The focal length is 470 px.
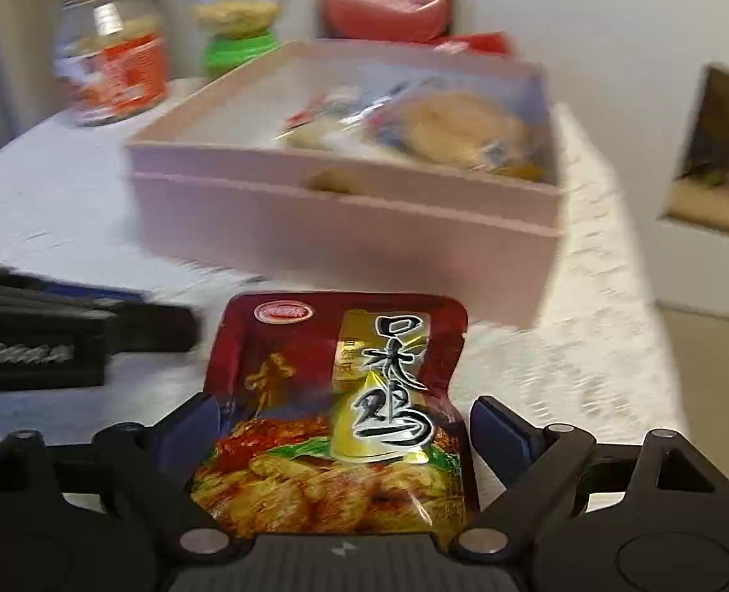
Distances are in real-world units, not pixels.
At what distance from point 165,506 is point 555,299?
0.195m

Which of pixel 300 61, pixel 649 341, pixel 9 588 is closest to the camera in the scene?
pixel 9 588

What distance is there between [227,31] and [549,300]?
34.1 centimetres

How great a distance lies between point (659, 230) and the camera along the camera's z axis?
83.0cm

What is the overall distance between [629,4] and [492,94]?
534mm

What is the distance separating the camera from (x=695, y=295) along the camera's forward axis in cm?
90.5

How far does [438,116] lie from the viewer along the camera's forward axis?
236 millimetres

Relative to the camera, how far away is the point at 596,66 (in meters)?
0.659

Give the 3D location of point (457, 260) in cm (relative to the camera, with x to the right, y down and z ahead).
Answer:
(3.7, -1.4, 18.5)

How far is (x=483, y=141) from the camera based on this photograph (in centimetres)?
22.5

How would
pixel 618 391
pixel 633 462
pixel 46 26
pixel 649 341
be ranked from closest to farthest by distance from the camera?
pixel 633 462 → pixel 618 391 → pixel 649 341 → pixel 46 26

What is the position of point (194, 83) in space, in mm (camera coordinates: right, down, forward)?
(-187, -236, 466)

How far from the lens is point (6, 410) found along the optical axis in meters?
0.160

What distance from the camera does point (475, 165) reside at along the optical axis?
0.217 meters

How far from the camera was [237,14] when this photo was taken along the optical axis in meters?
0.341

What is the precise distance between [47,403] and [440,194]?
0.184 meters

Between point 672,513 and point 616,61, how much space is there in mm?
816

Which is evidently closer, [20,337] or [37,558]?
[37,558]

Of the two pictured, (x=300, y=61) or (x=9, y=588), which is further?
(x=300, y=61)

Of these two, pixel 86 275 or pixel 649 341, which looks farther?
pixel 86 275

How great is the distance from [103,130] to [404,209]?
0.358 metres

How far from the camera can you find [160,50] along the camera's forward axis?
0.404 m

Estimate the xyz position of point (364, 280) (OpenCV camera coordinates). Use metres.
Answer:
(0.000, -0.007, 0.205)
